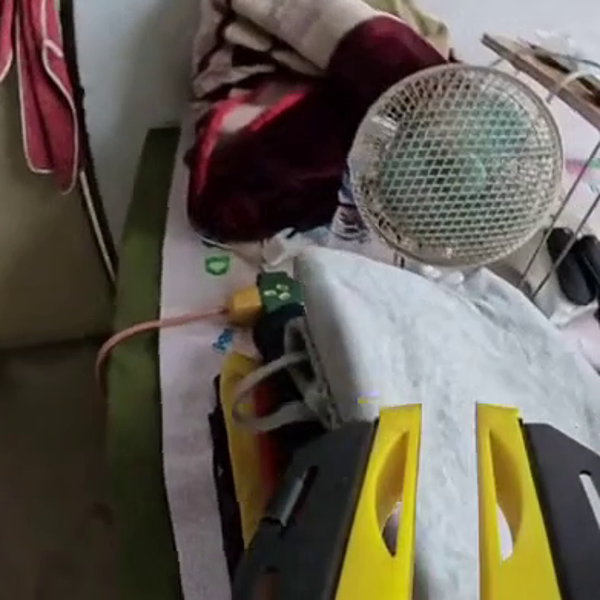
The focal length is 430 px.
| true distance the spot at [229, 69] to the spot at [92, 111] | 29.4 cm |
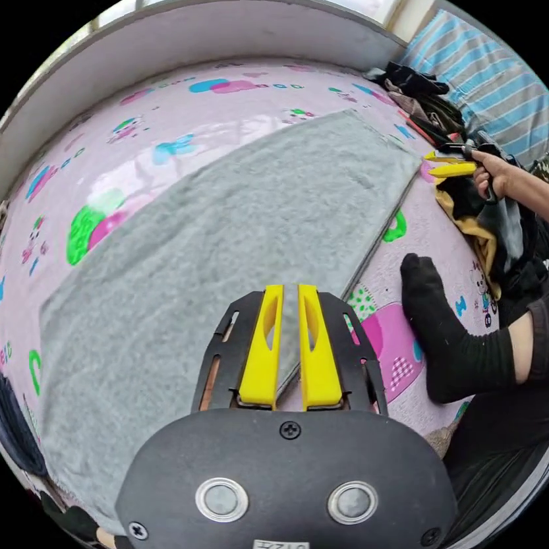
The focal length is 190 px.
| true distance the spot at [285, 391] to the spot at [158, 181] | 31.8 cm |
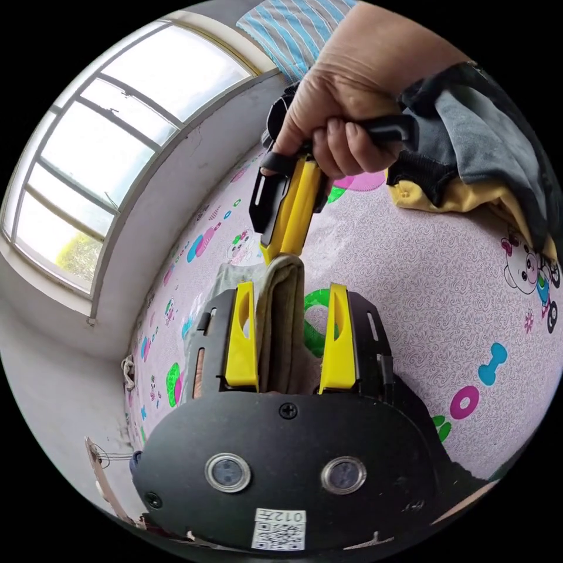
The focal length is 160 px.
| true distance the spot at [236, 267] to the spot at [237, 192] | 43.0 cm |
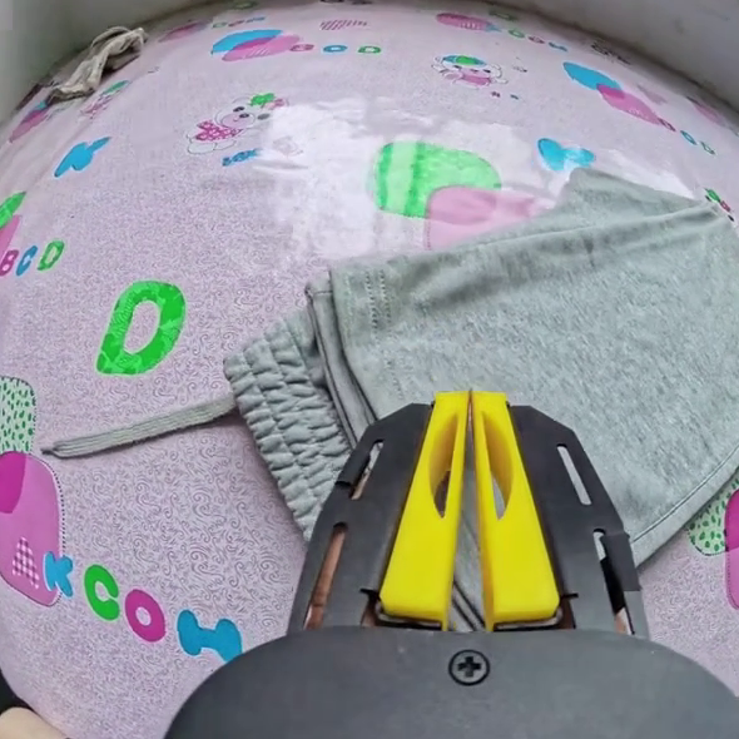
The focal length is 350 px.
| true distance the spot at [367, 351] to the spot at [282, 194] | 18.9 cm |
